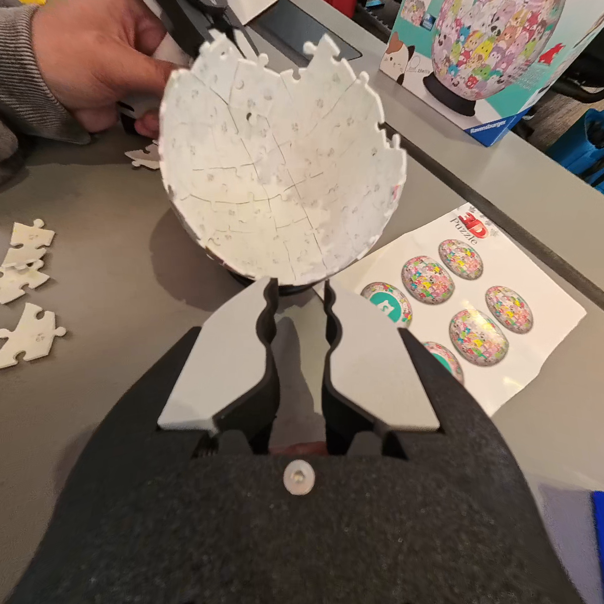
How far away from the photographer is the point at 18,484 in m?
0.126

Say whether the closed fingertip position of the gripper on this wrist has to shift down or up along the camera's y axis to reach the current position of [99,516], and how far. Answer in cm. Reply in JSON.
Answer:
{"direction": "down", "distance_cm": 5.0}

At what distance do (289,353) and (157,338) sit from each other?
8.7cm

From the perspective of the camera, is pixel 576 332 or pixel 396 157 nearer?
pixel 396 157

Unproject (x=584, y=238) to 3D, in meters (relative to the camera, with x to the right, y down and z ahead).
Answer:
(0.309, -0.070, 0.277)

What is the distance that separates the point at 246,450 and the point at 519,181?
40.9 cm

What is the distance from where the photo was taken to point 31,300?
0.163 metres

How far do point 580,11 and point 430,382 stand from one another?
37.4 centimetres

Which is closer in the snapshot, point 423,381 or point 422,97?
point 423,381

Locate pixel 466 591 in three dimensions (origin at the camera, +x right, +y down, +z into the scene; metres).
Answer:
(0.024, 0.043, 0.037)

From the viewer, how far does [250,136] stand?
165 millimetres

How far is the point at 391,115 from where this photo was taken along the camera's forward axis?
0.319m

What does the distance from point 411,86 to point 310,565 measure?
47.6 cm

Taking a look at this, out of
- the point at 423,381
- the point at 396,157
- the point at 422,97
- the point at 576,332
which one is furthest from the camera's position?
the point at 422,97

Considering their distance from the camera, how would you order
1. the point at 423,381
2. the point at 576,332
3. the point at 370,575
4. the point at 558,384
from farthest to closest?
the point at 576,332
the point at 558,384
the point at 423,381
the point at 370,575

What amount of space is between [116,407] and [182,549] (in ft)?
0.130

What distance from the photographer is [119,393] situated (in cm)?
15.0

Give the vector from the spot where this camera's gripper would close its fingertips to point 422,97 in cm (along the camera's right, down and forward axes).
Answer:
(16.3, -26.6, 19.9)

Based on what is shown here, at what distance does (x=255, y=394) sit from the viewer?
0.069 m

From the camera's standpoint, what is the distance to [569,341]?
0.711ft

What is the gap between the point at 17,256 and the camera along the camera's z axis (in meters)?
0.170

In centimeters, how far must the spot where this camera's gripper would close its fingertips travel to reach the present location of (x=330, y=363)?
7.2

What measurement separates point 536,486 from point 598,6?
38.4 centimetres

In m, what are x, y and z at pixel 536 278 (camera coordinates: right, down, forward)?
(0.223, -0.022, 0.241)

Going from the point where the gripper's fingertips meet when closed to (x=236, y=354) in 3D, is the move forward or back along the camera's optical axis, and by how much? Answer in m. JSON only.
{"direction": "back", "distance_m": 0.062}

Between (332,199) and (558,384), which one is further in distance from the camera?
(558,384)

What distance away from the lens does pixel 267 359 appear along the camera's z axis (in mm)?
79
